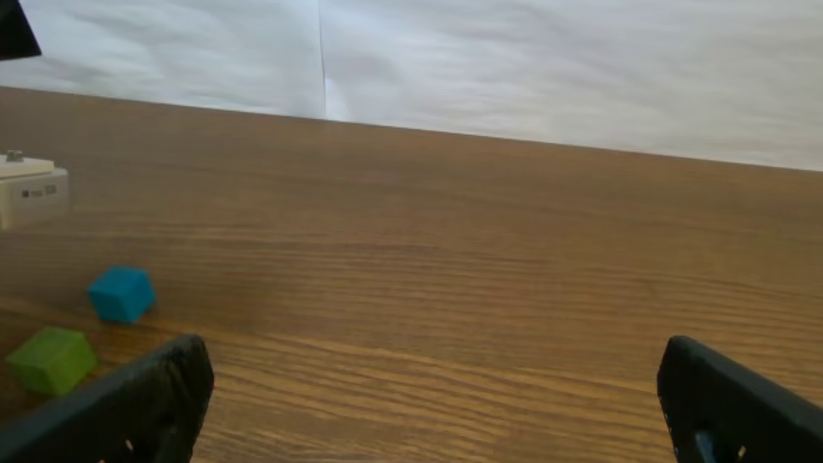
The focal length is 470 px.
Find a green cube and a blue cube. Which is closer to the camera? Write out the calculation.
Green cube: pixel (53, 361), depth ≈ 25.8 cm
Blue cube: pixel (119, 295), depth ≈ 31.2 cm
Compare the depths: 25.8 < 31.2
Closer: green cube
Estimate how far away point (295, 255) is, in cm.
39.5
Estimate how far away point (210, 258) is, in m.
0.386
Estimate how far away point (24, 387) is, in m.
0.273
